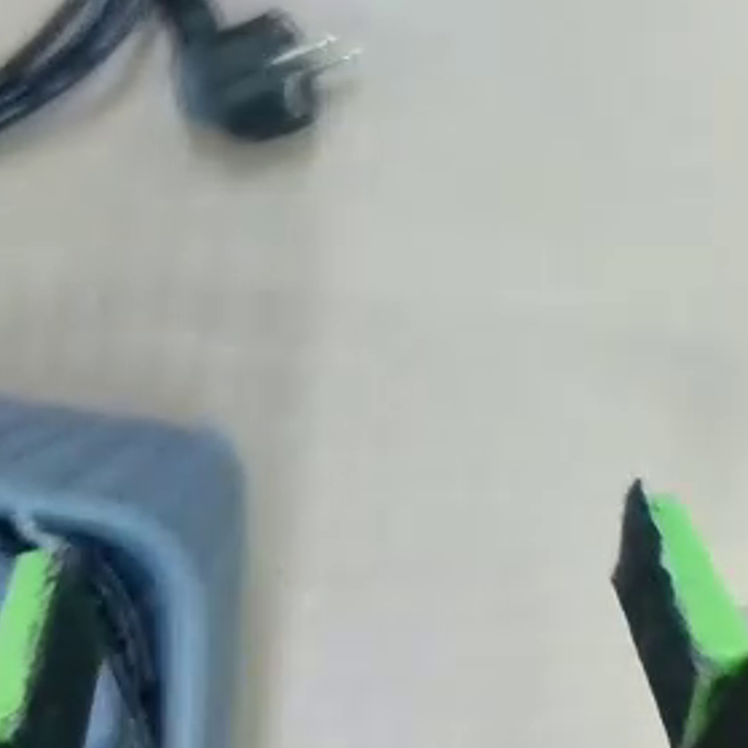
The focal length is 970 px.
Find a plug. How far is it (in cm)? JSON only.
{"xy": [253, 73], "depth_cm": 27.7}
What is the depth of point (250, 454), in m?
0.316
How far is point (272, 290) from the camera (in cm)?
31.3
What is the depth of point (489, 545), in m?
0.316
